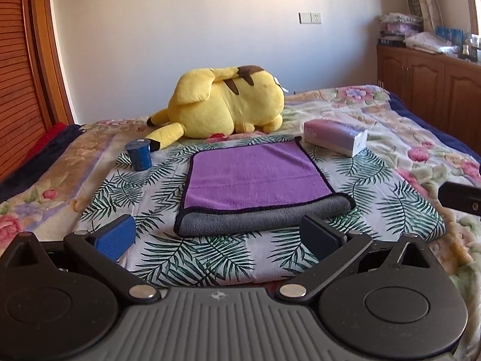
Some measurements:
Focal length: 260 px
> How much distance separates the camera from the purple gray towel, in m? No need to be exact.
Its depth is about 0.48m.
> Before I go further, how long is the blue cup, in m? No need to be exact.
0.08m, roughly.
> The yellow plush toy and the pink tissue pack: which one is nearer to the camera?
Going with the pink tissue pack.
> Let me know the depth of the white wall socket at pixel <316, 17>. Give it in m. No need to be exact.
The white wall socket at pixel <316, 17> sits about 1.53m away.
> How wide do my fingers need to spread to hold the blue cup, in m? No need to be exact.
Maybe 0.05m.
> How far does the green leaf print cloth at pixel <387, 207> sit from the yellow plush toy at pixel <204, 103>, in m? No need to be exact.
Somewhere around 0.57m.
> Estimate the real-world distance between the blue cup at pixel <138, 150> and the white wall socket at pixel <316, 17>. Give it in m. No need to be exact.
The distance is about 1.62m.
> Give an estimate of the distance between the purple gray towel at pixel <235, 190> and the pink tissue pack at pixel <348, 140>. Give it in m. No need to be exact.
approx 0.29m
